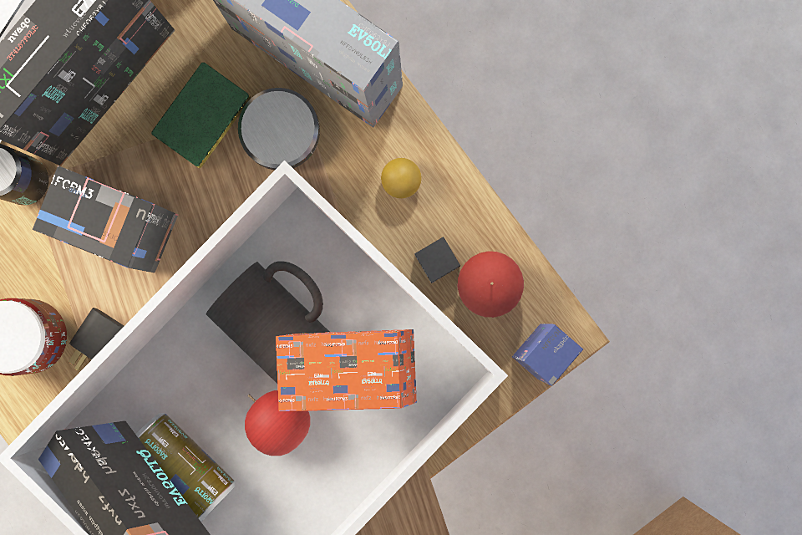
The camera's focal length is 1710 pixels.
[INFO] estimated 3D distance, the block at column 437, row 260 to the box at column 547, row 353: 0.22 m.
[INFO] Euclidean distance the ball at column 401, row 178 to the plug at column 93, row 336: 0.36 m.
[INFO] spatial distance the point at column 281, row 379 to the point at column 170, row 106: 0.34 m.
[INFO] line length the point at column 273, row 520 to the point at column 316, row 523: 0.05 m.
